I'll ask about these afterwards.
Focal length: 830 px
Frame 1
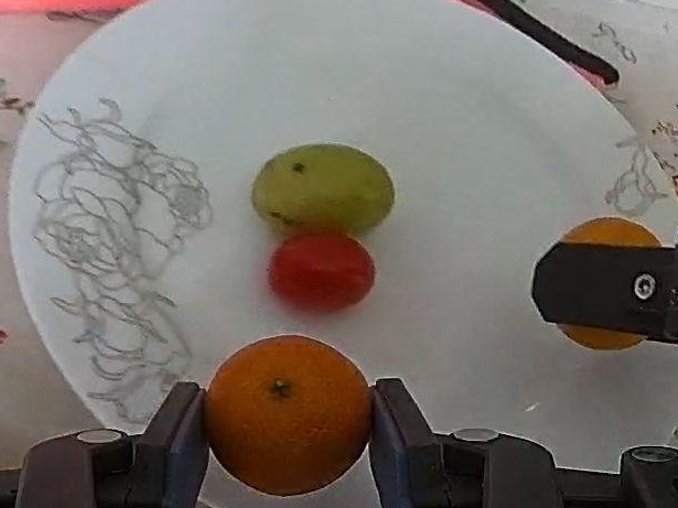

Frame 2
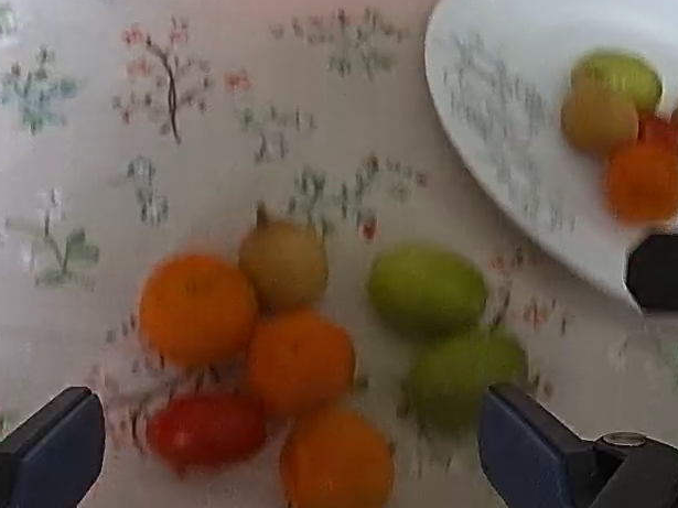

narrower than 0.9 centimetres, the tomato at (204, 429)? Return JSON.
{"result": false}
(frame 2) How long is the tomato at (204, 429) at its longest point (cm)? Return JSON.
{"result_cm": 3.2}
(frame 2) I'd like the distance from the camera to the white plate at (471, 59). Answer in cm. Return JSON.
{"result_cm": 31.8}
